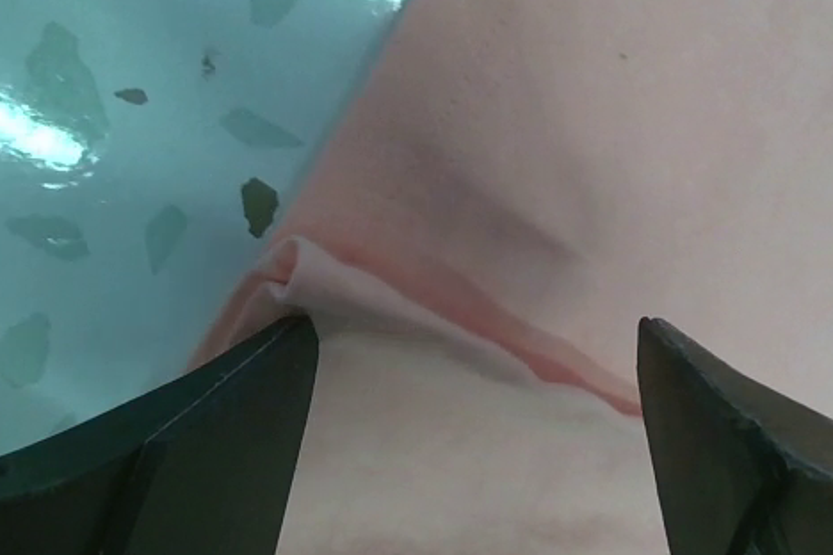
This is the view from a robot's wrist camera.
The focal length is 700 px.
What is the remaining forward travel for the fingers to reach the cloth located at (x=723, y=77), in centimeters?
5.5cm more.
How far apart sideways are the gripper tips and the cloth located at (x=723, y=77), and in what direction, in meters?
For the cloth located at (x=723, y=77): 0.059m right.
